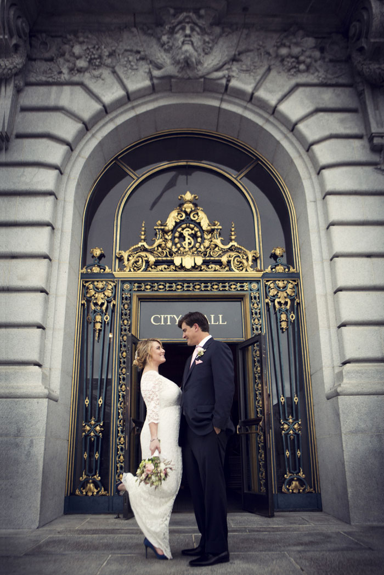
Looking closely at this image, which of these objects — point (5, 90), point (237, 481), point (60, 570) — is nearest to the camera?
point (60, 570)

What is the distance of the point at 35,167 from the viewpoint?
7992 mm

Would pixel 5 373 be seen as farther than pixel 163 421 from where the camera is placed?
Yes

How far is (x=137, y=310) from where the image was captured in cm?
830

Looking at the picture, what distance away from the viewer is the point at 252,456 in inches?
294

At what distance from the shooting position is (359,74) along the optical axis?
8.31m

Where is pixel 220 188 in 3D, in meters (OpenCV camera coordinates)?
(0.58, -1.99, 9.34)

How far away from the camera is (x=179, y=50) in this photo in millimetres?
8438

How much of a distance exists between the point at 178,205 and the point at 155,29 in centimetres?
334

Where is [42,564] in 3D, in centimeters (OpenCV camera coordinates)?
(-133, 246, 412)

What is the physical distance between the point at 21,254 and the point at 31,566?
4688 millimetres

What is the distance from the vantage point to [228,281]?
846 cm

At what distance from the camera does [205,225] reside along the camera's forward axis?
887cm

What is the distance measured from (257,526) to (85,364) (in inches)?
148

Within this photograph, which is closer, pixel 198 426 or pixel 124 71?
pixel 198 426

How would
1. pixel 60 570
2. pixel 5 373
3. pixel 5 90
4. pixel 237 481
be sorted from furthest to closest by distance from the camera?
pixel 237 481
pixel 5 90
pixel 5 373
pixel 60 570

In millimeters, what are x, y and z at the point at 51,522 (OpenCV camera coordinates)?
(-1959, 3285, 6484)

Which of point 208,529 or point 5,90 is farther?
point 5,90

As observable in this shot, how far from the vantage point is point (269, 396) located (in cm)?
726

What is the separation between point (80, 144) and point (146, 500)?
21.1 feet

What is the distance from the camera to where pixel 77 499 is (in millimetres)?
7223

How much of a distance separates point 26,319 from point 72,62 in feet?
16.2

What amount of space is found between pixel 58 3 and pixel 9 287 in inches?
215
